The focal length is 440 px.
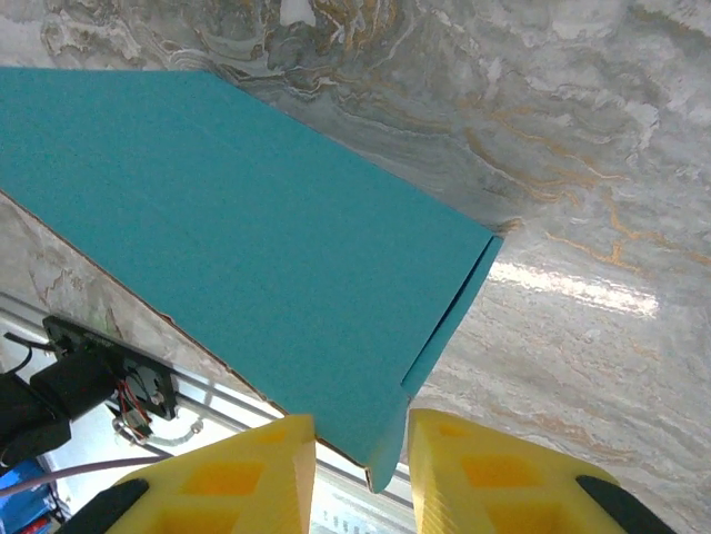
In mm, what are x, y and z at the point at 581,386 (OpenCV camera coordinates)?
(119, 63, 228)

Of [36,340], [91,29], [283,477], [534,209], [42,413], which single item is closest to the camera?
[283,477]

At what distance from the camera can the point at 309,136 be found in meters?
0.231

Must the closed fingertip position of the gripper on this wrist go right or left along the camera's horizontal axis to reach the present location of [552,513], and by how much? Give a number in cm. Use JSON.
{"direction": "right", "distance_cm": 2.6}

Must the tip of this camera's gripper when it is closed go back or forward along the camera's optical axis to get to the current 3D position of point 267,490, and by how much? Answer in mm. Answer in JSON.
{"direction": "back", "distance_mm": 31}

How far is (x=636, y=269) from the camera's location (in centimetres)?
19.2

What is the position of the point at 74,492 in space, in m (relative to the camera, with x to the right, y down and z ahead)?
(-0.504, 0.401, 0.767)

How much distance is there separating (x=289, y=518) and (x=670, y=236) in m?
0.190

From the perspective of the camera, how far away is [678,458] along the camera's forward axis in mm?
219

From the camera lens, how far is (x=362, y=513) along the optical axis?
0.371 metres

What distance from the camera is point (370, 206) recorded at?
18.8 cm

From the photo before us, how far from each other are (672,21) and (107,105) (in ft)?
0.720

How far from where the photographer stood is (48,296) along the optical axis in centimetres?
49.0

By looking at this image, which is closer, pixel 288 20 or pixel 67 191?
pixel 67 191

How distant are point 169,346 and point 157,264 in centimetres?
31.6

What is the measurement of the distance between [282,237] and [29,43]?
322 millimetres

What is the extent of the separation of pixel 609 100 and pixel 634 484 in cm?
20.4

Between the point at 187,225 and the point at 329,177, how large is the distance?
0.255 ft

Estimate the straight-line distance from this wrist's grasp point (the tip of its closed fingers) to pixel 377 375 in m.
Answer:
0.022

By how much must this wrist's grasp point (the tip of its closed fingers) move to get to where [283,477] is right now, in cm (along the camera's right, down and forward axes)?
(-1.2, -0.4, -2.8)

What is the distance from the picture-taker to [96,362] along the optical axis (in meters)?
0.453

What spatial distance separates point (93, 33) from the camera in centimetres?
28.9

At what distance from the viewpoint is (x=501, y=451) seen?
0.236ft

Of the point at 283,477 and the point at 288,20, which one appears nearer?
the point at 283,477

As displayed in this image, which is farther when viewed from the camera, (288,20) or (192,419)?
(192,419)

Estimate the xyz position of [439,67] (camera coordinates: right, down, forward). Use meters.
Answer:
(0.037, -0.091, 0.196)

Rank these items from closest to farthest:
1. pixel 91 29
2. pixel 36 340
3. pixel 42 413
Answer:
pixel 91 29 → pixel 42 413 → pixel 36 340
